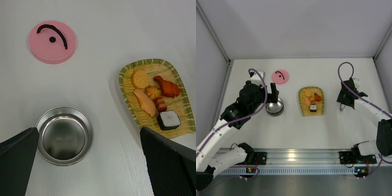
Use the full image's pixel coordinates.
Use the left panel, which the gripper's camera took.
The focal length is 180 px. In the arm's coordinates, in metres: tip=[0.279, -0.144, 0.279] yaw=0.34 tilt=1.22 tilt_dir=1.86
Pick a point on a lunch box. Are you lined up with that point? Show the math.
Lunch box: at (65, 136)
Going straight down, the gripper lands at: (73, 155)
Offset right in the image: about -0.020 m
Offset up in the image: about 0.042 m
Image right, in the arm's axes = (cos(yaw), sin(yaw)) = (cos(0.34), sin(0.34)) = (0.943, 0.333)
Image up, in the arm's axes = (-sin(yaw), cos(yaw)) = (-0.333, 0.943)
Move = offset right * image right + offset up * image up = -0.020 * (0.943, 0.333) + 0.042 * (-0.333, 0.943) = (-0.033, 0.033) m
Goal = tip + move = (0.279, -0.144) + (-0.033, 0.033) = (0.246, -0.111) m
Distance to move = sqrt((-0.033)^2 + 0.033^2) = 0.047 m
Lined up (within 0.02 m)? 0.047 >= 0.02, so no
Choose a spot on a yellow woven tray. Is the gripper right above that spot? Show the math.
Yellow woven tray: at (125, 77)
Going straight down, the gripper lands at: (73, 155)
Offset right in the image: about 0.121 m
Offset up in the image: about 0.190 m
Image right, in the arm's axes = (cos(yaw), sin(yaw)) = (cos(0.34), sin(0.34)) = (0.943, 0.333)
Image up, in the arm's axes = (-sin(yaw), cos(yaw)) = (-0.333, 0.943)
Move = offset right * image right + offset up * image up = 0.121 * (0.943, 0.333) + 0.190 * (-0.333, 0.943) = (0.051, 0.219) m
Goal = tip + move = (0.279, -0.144) + (0.051, 0.219) = (0.330, 0.075) m
Distance to move = sqrt(0.051^2 + 0.219^2) = 0.225 m
Lined up (within 0.02 m)? 0.225 >= 0.02, so no
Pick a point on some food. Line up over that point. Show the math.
Food: at (154, 96)
Going straight down, the gripper lands at: (73, 155)
Offset right in the image: about 0.199 m
Offset up in the image: about 0.147 m
Image right, in the arm's axes = (cos(yaw), sin(yaw)) = (cos(0.34), sin(0.34)) = (0.943, 0.333)
Image up, in the arm's axes = (-sin(yaw), cos(yaw)) = (-0.333, 0.943)
Move = offset right * image right + offset up * image up = 0.199 * (0.943, 0.333) + 0.147 * (-0.333, 0.943) = (0.139, 0.205) m
Goal = tip + move = (0.279, -0.144) + (0.139, 0.205) = (0.418, 0.061) m
Distance to move = sqrt(0.139^2 + 0.205^2) = 0.248 m
Lined up already (within 0.02 m)? 0.248 >= 0.02, so no
